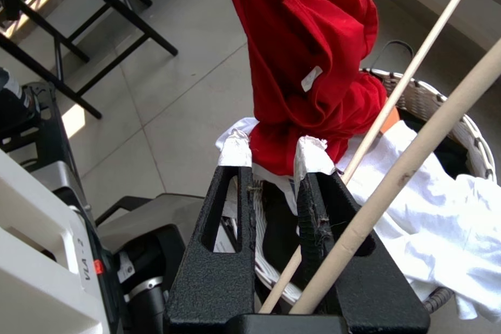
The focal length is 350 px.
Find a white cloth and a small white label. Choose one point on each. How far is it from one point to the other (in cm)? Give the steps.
White cloth: pixel (451, 233), depth ≈ 37.9 cm
Small white label: pixel (307, 82), depth ≈ 41.0 cm
Gap across the image ≈ 22.7 cm
Depth gap = 41.0 − 37.9 = 3.1 cm
Total distance = √(gap across the image² + depth gap²) = √(22.7² + 3.1²) = 22.9 cm
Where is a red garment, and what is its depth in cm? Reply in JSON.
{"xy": [305, 11], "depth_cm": 34.9}
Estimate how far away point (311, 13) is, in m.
0.354
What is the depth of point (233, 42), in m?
1.188
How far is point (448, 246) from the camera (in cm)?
37.5
